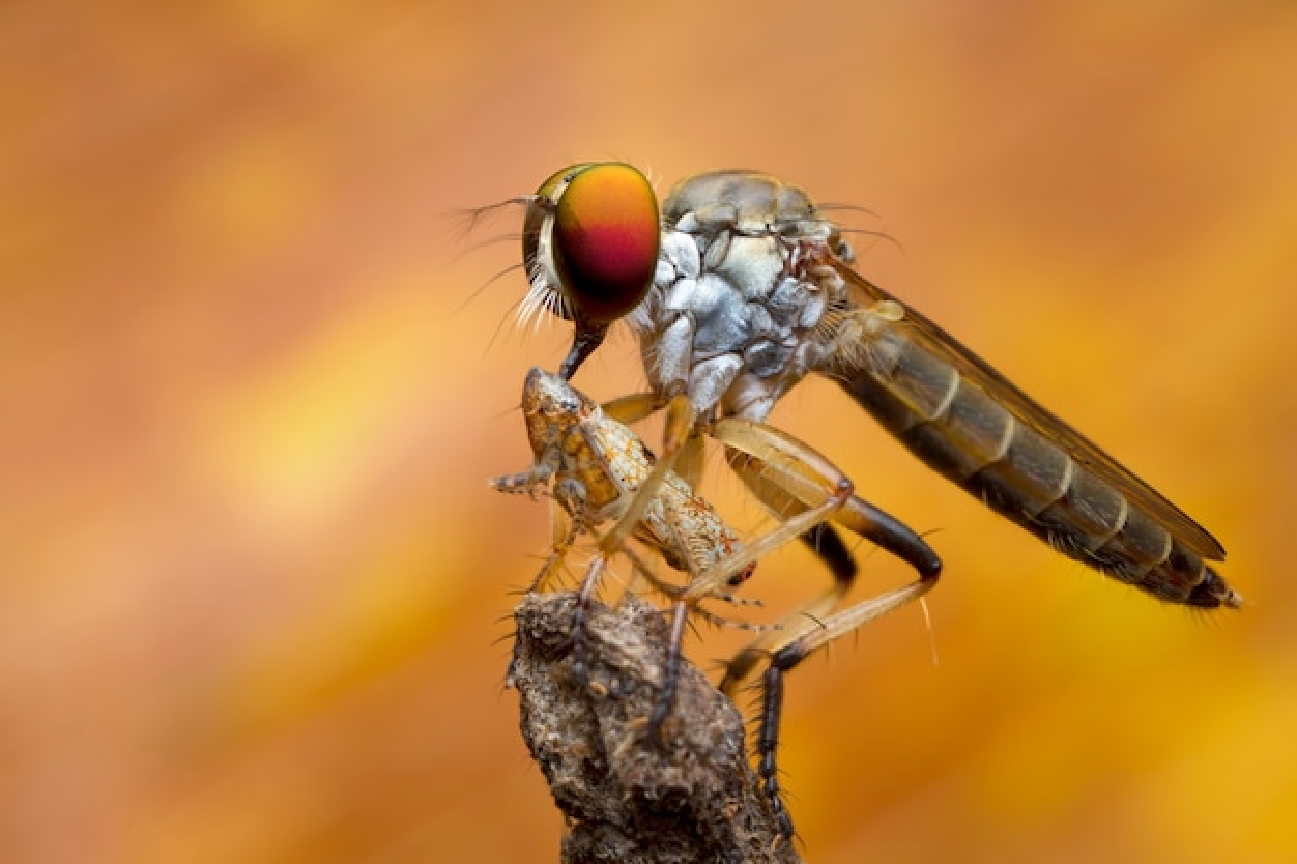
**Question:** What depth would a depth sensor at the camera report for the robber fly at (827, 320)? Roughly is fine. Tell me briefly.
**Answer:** Estimated at 41 mm.

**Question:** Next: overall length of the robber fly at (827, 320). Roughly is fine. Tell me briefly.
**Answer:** Roughly 15 mm at its longest.

